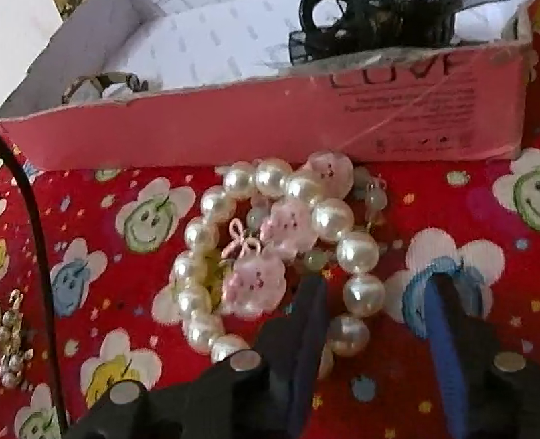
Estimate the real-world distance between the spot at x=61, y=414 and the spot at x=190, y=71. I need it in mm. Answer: 198 mm
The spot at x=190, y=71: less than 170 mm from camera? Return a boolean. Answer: False
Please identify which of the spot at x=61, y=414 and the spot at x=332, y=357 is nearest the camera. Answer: The spot at x=332, y=357
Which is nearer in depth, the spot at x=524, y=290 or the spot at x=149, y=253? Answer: The spot at x=524, y=290
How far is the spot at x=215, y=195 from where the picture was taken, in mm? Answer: 153 mm
